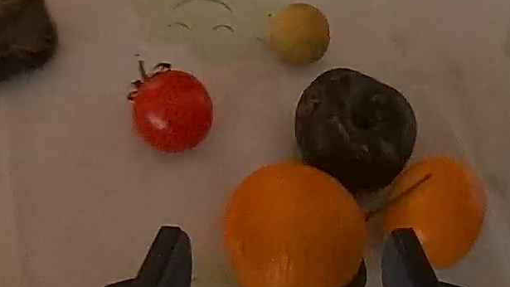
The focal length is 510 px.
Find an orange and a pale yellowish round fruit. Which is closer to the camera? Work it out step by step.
Orange: at (297, 235), depth: about 12.9 cm
Pale yellowish round fruit: at (301, 33), depth: about 18.8 cm
Comparison: 12.9 < 18.8
Closer to the camera: orange
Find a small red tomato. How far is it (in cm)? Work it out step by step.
Position in the image: (172, 104)
Edges: (129, 96), (211, 122)
Span in pixels = sqrt((211 - 129)^2 + (122 - 96)^2) = 86 px
Actual span: about 2.7 cm
Depth = focal length * actual span / span in pixels = 510 * 2.7 / 86 = 16.0 cm
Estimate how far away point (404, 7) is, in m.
0.236
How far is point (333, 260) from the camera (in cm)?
13.0
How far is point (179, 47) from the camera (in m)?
0.191
